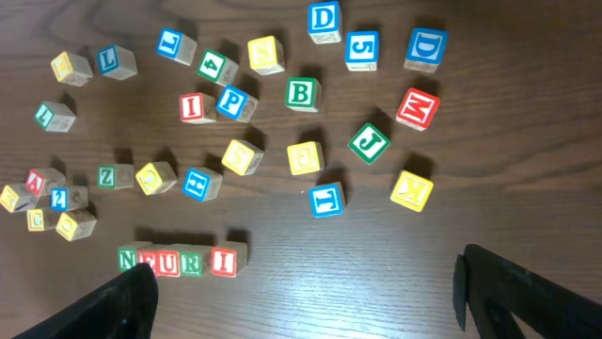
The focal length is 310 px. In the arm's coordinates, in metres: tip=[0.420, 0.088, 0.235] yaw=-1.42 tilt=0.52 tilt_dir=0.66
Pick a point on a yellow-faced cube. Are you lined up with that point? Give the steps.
Yellow-faced cube: pixel (306, 158)
Going straight down, the gripper lands at: (360, 205)
Offset right in the picture ≈ -0.051 m
Offset up in the picture ≈ 0.049 m
Picture right, in the arm's axes = (cos(yaw), sin(yaw)) = (cos(-1.42), sin(-1.42)) = (0.150, -0.989)
Picture up, in the arm's axes = (-sin(yaw), cos(yaw)) = (0.989, 0.150)
Move = offset right × picture right + offset up × picture up = -0.051 × (0.150, -0.989) + 0.049 × (0.989, 0.150) = (0.041, 0.058) m
Goal = tip + move = (0.420, 0.088) + (0.041, 0.058) = (0.461, 0.146) m
Length of the move = √(0.041² + 0.058²) = 0.071 m
Lined up (within 0.02 m)? 0.071 ≥ 0.02, so no
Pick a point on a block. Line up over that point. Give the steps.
Block: pixel (412, 188)
Going straight down, the gripper lands at: (360, 205)
Offset right in the picture ≈ 0.051 m
Offset up in the picture ≈ 0.020 m
Picture right, in the arm's axes = (cos(yaw), sin(yaw)) = (cos(-1.42), sin(-1.42)) = (0.150, -0.989)
Picture up, in the arm's axes = (-sin(yaw), cos(yaw)) = (0.989, 0.150)
Move = offset right × picture right + offset up × picture up = 0.051 × (0.150, -0.989) + 0.020 × (0.989, 0.150) = (0.027, -0.047) m
Goal = tip + move = (0.420, 0.088) + (0.027, -0.047) = (0.447, 0.041) m
Length of the move = √(0.027² + (-0.047)²) = 0.054 m
Lined up before the move (within 0.02 m)? 0.054 ≥ 0.02, so no
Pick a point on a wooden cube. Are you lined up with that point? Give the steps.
Wooden cube: pixel (71, 70)
Going straight down, the gripper lands at: (360, 205)
Offset right in the picture ≈ -0.364 m
Offset up in the picture ≈ 0.168 m
Picture right, in the arm's axes = (cos(yaw), sin(yaw)) = (cos(-1.42), sin(-1.42)) = (0.150, -0.989)
Picture up, in the arm's axes = (-sin(yaw), cos(yaw)) = (0.989, 0.150)
Move = offset right × picture right + offset up × picture up = -0.364 × (0.150, -0.989) + 0.168 × (0.989, 0.150) = (0.112, 0.385) m
Goal = tip + move = (0.420, 0.088) + (0.112, 0.385) = (0.532, 0.473) m
Length of the move = √(0.112² + 0.385²) = 0.401 m
Lined up (within 0.02 m)? 0.401 ≥ 0.02, so no
